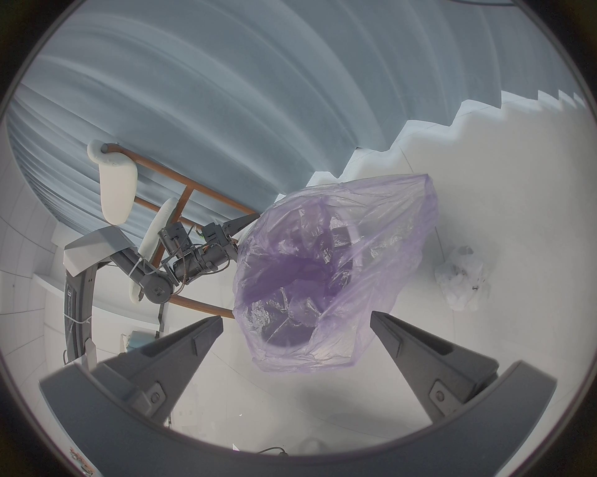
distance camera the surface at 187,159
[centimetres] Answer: Approximately 48.3 cm.
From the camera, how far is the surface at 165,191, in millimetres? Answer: Approximately 614 mm.
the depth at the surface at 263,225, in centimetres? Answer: Approximately 23.0 cm.
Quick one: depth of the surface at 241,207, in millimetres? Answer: Approximately 636 mm.
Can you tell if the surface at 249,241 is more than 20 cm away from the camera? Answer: Yes.
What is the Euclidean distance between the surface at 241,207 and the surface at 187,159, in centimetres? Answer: Approximately 28.1 cm.
